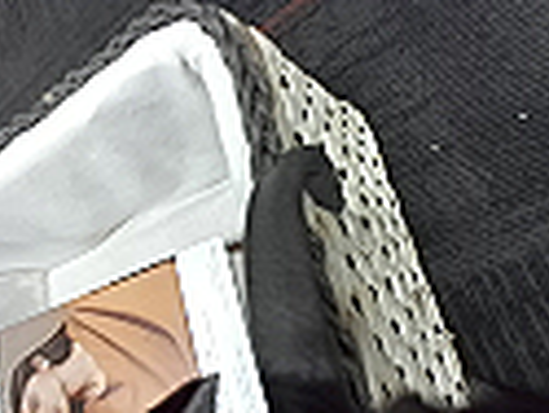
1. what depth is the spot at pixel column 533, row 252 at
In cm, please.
22.6 cm
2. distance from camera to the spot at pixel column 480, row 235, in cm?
24.0 cm
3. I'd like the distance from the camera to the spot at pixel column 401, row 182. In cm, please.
26.6 cm
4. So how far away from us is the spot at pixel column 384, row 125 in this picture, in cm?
27.4 cm
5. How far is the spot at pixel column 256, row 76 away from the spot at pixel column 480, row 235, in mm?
182 mm
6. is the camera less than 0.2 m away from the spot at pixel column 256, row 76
yes
